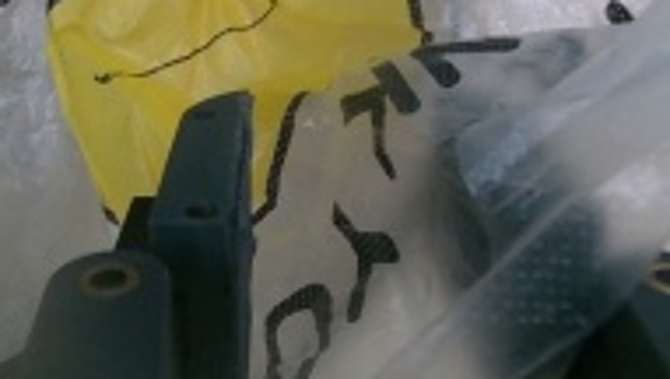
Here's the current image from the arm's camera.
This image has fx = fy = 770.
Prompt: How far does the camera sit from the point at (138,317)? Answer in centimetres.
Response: 6.6 cm.

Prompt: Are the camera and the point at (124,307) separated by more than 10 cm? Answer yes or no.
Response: No.

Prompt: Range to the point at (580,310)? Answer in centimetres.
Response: 7.5 cm.

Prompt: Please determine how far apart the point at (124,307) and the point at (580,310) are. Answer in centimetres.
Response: 4.2 cm.

